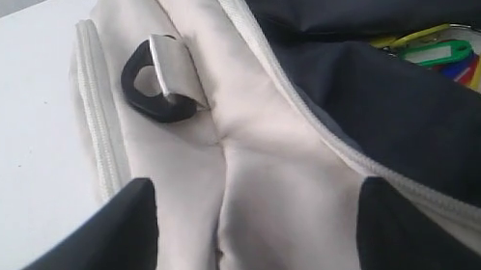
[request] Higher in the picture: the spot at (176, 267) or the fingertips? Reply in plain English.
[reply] In the picture, the fingertips appear higher than the spot at (176, 267).
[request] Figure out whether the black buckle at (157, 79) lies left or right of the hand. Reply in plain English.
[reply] For alignment with the black buckle at (157, 79), the direction of travel is left.
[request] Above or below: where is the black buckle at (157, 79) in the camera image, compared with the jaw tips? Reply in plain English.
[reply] The black buckle at (157, 79) appears above the jaw tips in the camera image.
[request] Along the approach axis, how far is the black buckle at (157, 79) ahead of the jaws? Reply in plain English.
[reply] The gripper's remaining advance to be level with the black buckle at (157, 79) is 89 millimetres.
